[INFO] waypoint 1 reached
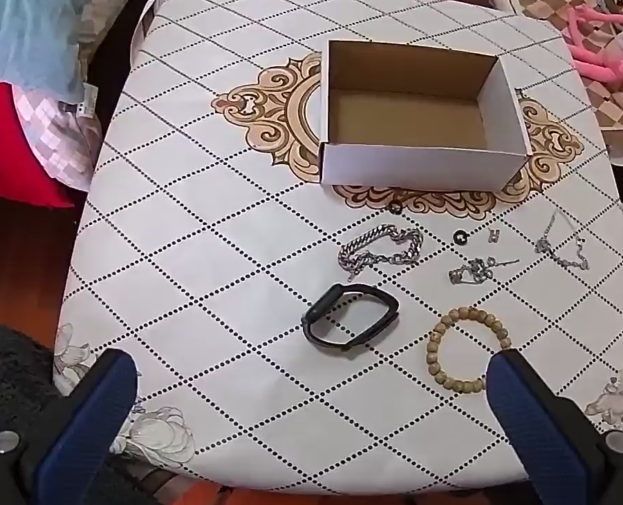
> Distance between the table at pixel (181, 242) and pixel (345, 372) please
17.9 cm.
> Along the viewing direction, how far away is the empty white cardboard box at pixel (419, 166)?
34.4 cm.
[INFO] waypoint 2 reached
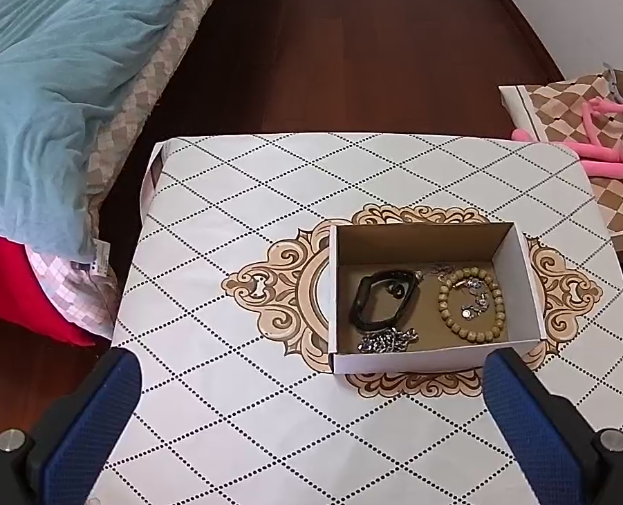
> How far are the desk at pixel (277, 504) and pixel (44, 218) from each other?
39.2 cm.
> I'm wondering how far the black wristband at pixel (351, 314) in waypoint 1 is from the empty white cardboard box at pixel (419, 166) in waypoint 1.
13.7 cm.
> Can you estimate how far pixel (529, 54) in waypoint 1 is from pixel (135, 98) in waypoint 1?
48.9 cm.
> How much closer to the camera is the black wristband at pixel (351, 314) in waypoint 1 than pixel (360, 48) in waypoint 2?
104.0 cm.
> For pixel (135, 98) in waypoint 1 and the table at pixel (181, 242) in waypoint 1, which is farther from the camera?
Pixel (135, 98) in waypoint 1.
